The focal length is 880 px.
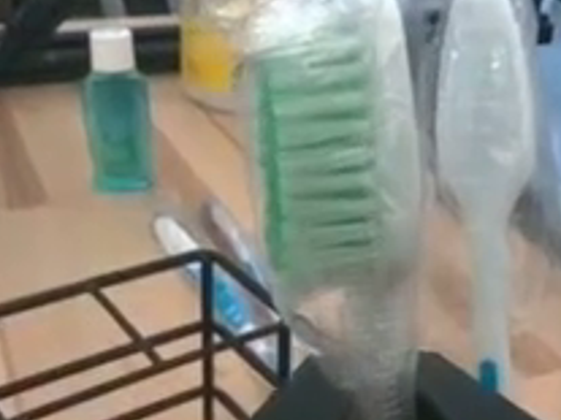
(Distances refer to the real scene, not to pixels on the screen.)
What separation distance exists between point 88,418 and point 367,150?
10.12 inches

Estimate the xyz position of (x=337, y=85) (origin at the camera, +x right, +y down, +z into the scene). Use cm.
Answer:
(0.6, -1.4, 9.7)

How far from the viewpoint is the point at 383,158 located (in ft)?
0.321

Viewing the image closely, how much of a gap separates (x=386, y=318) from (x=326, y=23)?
34 millimetres

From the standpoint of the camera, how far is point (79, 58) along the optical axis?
0.684 meters

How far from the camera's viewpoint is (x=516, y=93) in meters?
0.119

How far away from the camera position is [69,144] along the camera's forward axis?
0.569 m

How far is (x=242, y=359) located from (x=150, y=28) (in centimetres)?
47.4

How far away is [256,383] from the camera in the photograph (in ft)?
1.142

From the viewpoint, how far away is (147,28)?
75.9 centimetres

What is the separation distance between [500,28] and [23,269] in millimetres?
346

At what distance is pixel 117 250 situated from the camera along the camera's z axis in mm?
445

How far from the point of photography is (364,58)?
0.320ft

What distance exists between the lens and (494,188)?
0.122 meters

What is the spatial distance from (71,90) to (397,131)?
0.604 m

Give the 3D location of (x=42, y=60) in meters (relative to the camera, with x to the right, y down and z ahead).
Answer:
(-0.181, -0.113, 0.676)

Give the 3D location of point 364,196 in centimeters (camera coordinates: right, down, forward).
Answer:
(0.9, -0.1, 9.8)
